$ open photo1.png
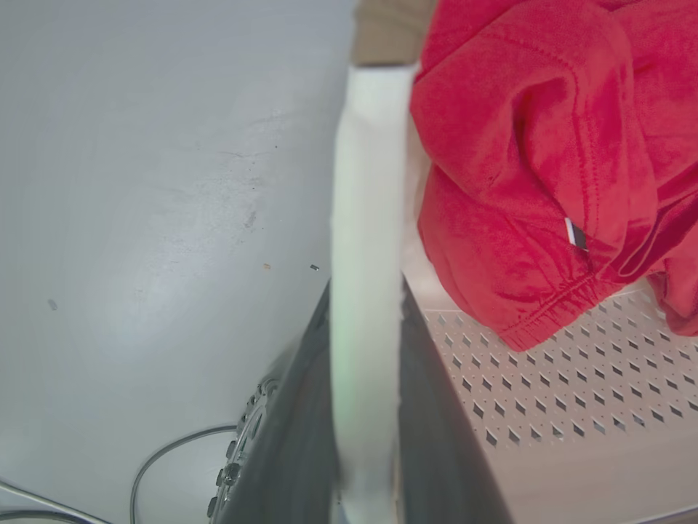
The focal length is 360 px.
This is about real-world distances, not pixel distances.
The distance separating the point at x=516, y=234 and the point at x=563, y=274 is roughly 4 cm.
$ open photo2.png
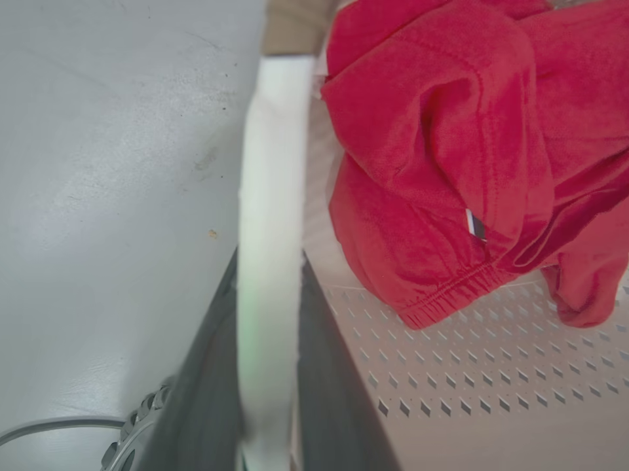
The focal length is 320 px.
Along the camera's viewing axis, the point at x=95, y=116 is 20 cm out.
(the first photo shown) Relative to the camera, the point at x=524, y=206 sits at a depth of 19 cm.
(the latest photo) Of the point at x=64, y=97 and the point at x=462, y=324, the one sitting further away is the point at x=462, y=324.
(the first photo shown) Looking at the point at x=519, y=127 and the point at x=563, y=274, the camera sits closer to the point at x=519, y=127.
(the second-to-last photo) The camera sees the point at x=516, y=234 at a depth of 20 cm.
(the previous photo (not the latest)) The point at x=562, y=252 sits 20 cm from the camera.
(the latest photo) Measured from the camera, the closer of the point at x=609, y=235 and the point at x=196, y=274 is the point at x=609, y=235.
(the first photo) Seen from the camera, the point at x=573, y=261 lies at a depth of 20 cm.
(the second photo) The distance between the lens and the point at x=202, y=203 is 23 cm.
